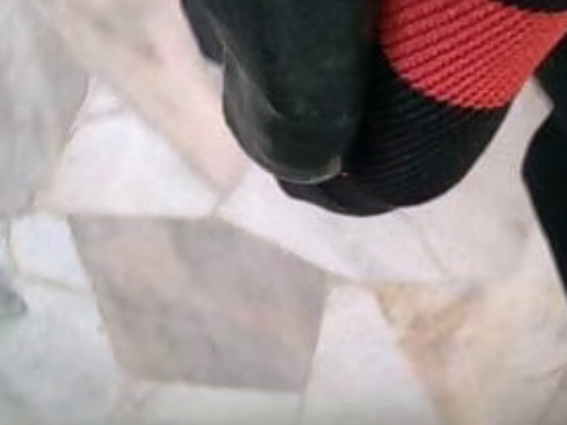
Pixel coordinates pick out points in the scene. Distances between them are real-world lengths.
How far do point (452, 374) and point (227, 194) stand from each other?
391mm

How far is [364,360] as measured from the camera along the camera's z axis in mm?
1032

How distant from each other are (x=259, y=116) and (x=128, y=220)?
2.749 ft

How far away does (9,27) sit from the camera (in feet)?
3.03

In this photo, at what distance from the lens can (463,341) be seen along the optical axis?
1.00 m

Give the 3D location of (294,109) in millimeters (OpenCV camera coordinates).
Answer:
(1, -8, 65)

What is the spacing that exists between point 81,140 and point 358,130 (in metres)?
0.84

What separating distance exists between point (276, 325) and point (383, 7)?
95.5 centimetres

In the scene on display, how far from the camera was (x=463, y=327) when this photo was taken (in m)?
0.99

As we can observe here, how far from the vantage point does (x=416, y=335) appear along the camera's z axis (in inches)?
39.45

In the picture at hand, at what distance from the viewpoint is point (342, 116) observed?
6.6 centimetres

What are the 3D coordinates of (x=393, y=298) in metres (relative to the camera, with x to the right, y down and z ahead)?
(0.129, 0.100, 0.968)

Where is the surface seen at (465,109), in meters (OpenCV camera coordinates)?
(0.014, -0.008, 0.063)

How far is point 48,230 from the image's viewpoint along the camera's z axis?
0.91 m

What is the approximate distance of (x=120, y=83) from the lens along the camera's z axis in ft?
2.94

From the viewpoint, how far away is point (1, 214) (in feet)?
2.95

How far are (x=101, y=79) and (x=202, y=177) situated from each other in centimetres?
15.3
